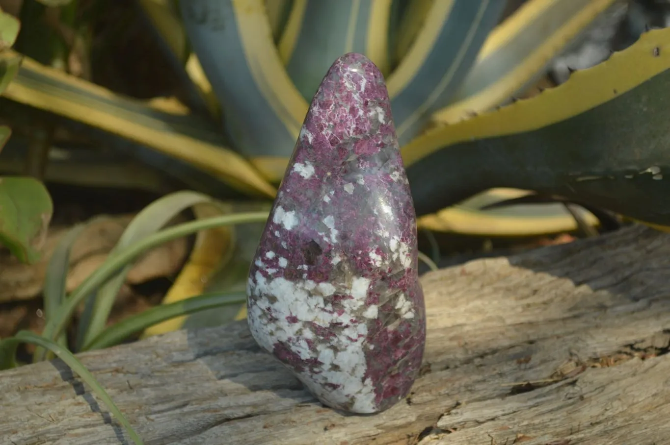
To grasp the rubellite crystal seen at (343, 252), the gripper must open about 6.3 centimeters.
